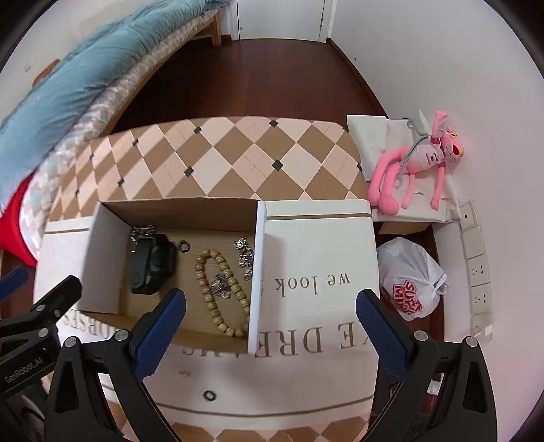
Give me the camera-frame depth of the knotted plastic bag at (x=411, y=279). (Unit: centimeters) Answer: 49.4
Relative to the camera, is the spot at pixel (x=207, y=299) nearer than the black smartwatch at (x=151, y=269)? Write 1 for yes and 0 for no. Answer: 0
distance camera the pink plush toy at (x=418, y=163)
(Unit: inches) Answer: 20.9
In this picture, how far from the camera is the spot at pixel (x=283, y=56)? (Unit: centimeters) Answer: 122.9
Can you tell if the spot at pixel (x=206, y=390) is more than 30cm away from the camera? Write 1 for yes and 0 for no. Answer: 0
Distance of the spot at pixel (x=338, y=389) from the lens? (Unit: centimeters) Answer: 17.1
